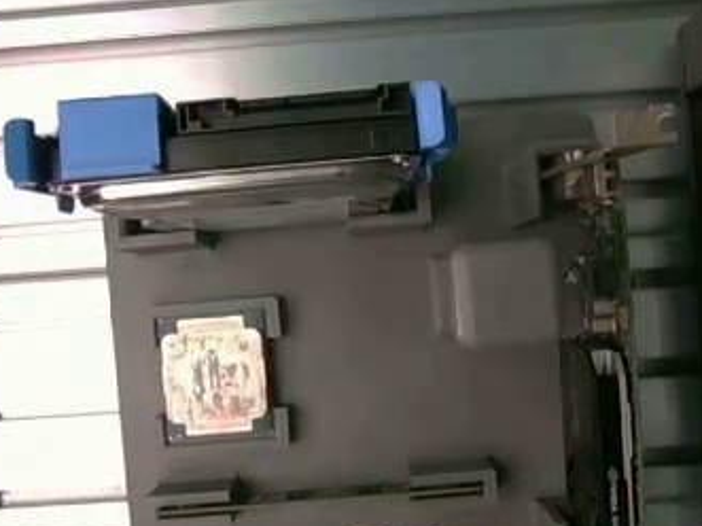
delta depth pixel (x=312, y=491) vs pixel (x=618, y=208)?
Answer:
70 millimeters
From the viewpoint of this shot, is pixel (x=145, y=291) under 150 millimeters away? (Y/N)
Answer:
N
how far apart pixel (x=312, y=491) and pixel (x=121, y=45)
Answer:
215 millimeters
